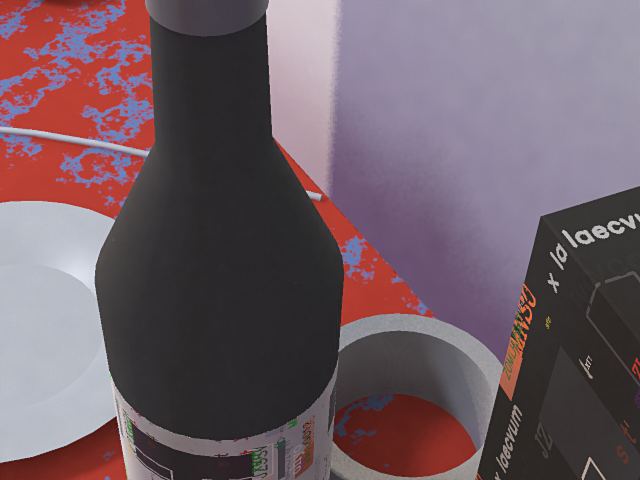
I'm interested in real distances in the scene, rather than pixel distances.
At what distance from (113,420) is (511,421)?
208 millimetres

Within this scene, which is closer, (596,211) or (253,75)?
(253,75)

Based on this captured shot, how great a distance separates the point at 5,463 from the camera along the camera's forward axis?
510mm

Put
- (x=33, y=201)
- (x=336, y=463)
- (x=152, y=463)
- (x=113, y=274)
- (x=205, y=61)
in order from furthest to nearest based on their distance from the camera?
(x=33, y=201) > (x=336, y=463) > (x=152, y=463) > (x=113, y=274) > (x=205, y=61)

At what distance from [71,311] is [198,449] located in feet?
0.77

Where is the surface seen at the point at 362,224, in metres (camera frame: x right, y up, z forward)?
(0.048, 0.017, 1.270)

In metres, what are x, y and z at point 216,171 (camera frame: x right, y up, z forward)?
(-0.027, 0.018, 0.294)

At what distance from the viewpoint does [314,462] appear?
38.4 centimetres

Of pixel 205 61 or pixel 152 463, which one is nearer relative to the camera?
pixel 205 61

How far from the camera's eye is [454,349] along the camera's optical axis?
0.51 metres

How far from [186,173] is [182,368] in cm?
5.9

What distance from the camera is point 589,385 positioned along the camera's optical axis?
13.47 inches

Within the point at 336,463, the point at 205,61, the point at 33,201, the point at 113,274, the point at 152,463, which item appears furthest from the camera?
the point at 33,201

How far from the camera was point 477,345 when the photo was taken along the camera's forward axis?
1.653 ft

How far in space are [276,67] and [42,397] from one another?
0.83m

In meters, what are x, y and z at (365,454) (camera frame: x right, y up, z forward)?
(0.021, -0.099, 0.519)

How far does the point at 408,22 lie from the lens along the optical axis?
1.03 metres

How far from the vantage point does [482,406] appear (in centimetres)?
50.3

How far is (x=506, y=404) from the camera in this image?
40.3cm

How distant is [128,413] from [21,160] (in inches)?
12.82

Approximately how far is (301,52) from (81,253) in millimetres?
692

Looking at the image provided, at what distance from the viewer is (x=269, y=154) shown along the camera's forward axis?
30.5 centimetres
